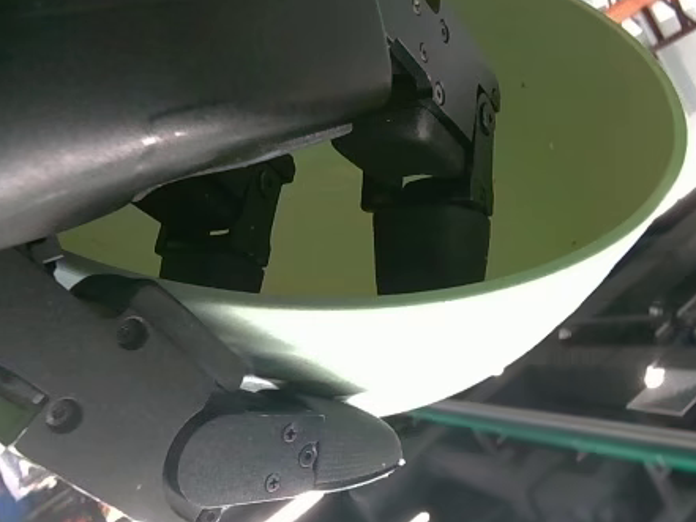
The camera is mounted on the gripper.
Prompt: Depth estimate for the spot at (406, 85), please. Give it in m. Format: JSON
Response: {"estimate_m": 0.11}

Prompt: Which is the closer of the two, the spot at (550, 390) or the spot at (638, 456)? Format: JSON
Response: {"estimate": "spot at (638, 456)"}

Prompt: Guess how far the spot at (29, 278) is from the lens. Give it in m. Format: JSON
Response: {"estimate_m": 0.08}

